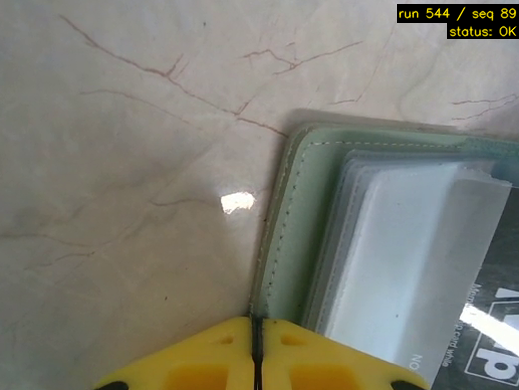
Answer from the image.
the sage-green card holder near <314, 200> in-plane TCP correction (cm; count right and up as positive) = [+1, +3]
